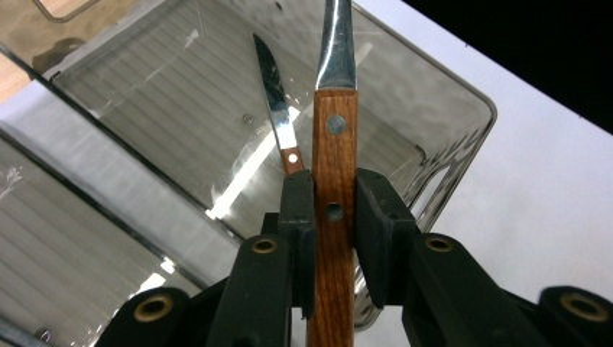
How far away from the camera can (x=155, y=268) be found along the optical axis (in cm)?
19.8

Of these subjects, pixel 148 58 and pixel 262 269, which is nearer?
pixel 262 269

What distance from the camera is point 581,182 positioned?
0.270 metres

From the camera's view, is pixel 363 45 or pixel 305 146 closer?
pixel 363 45

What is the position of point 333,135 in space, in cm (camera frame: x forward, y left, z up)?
(8.4, -0.7, 1.0)

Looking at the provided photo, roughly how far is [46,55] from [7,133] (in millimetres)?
60

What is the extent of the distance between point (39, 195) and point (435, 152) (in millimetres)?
275

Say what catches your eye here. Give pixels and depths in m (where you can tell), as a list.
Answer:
- knife [276,101]: 0.247 m
- fork [333,180]

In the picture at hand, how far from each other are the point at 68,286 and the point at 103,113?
0.118 metres

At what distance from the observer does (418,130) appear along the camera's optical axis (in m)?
0.242

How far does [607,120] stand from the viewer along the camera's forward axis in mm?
432

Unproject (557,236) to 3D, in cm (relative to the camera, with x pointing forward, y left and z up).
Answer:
(25.0, -20.2, -5.1)

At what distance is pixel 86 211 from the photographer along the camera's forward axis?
0.667 ft

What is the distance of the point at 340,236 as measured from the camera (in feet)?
0.299

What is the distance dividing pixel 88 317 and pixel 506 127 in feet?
1.128

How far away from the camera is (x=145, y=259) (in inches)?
7.84

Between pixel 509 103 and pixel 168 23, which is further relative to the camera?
pixel 509 103

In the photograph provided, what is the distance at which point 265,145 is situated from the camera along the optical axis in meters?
0.236
